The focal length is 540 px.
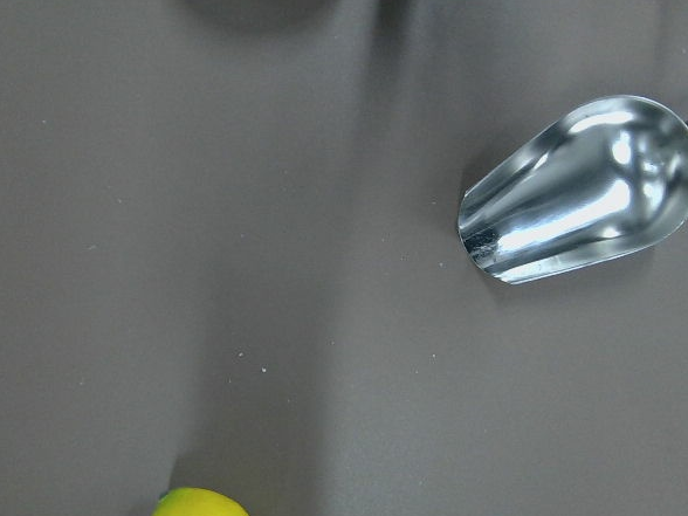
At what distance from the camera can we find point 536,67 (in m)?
0.371

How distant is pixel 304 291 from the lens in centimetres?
37.8

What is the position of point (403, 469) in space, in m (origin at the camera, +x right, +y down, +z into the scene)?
(0.041, 0.145, 0.373)

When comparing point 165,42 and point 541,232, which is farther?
point 165,42

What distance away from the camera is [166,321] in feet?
1.256

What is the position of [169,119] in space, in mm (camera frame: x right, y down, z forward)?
(-124, -98, 385)

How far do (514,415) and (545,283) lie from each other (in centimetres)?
9.3

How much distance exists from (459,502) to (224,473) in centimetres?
16.3

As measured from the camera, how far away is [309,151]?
37.9 cm

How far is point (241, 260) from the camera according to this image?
0.380 metres

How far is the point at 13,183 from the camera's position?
391 mm

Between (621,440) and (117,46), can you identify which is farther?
(117,46)

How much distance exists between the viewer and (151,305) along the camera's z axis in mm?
384

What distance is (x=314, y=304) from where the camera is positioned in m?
0.377

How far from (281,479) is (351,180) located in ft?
0.697

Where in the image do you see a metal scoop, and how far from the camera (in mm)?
(582, 188), 345 mm

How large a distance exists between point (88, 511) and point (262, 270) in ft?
0.685
